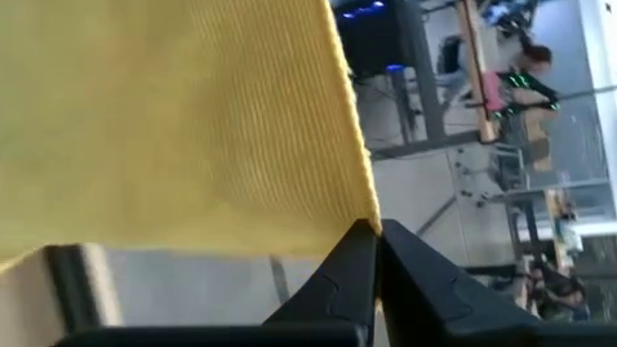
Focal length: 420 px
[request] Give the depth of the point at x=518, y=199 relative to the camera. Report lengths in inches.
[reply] Maybe 144.3 inches.
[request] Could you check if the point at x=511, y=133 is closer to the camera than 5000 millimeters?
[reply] Yes.
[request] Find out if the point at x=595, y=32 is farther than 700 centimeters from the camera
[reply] No.
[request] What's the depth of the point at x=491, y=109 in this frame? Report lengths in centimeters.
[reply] It's about 238.8 centimeters away.
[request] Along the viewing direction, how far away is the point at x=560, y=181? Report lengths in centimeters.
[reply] Looks like 359.3 centimeters.
